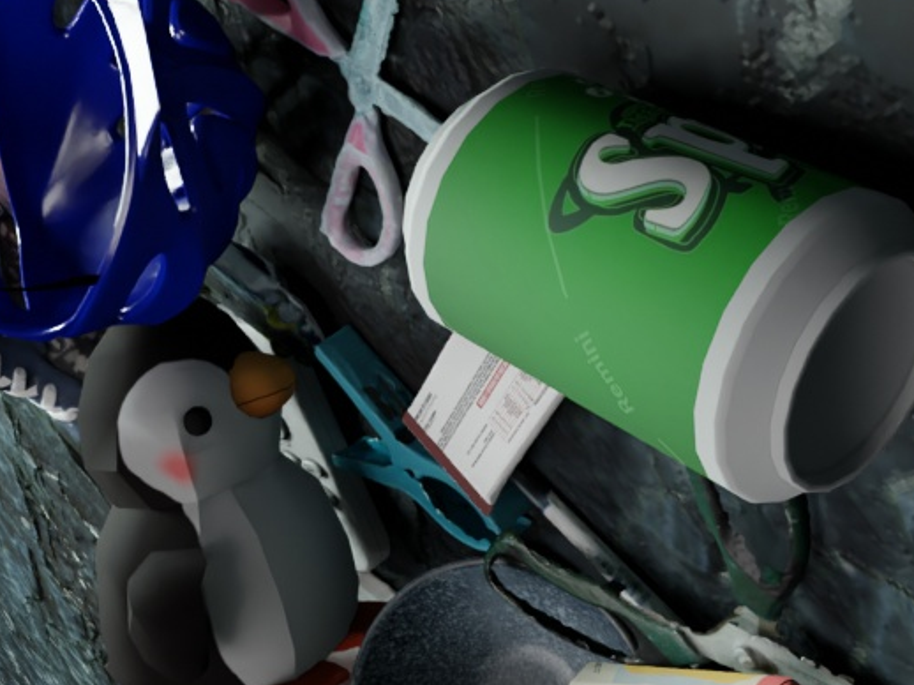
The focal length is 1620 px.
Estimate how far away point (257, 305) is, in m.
0.751
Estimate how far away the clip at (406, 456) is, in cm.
71.6
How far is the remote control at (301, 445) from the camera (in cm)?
83.3
